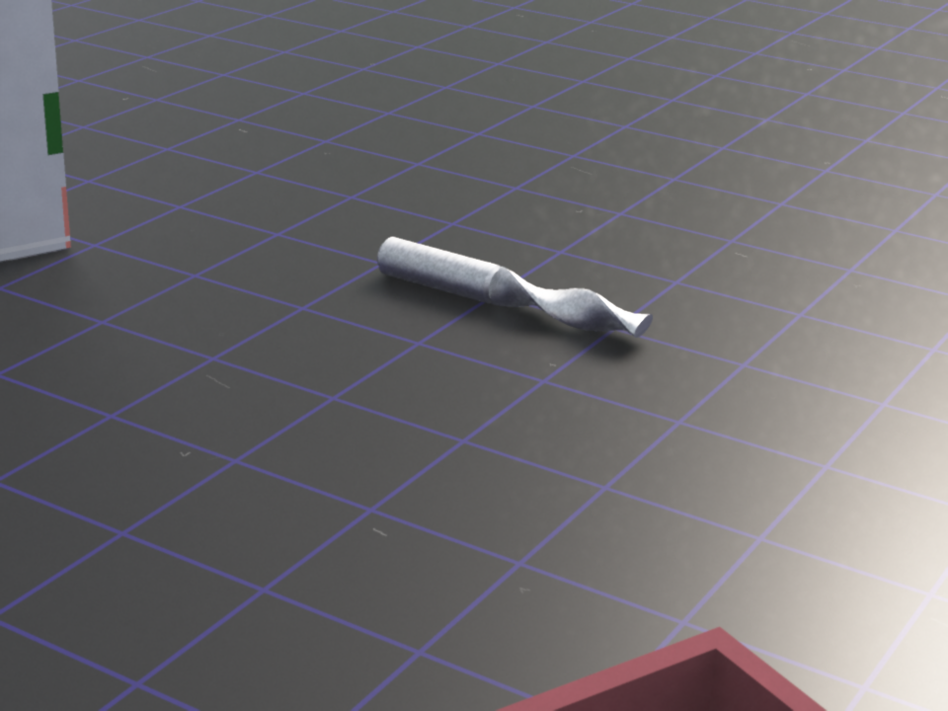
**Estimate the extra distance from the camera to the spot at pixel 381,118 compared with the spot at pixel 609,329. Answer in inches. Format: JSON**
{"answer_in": 7}

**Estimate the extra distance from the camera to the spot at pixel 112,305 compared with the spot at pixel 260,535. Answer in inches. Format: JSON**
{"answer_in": 4}

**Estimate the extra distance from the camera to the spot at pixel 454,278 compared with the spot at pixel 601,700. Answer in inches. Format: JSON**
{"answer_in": 9}

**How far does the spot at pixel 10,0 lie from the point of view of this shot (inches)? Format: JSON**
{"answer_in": 21}

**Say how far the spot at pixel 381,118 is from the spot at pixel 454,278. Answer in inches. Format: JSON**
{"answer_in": 7}

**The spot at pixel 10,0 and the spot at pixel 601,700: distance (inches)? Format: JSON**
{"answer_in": 12}

